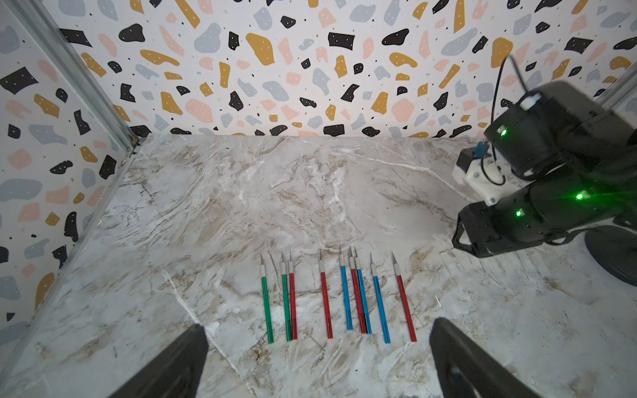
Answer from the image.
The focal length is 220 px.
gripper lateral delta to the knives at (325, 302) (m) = right 0.018
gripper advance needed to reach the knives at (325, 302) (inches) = 7.6
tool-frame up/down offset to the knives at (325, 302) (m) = down 0.203
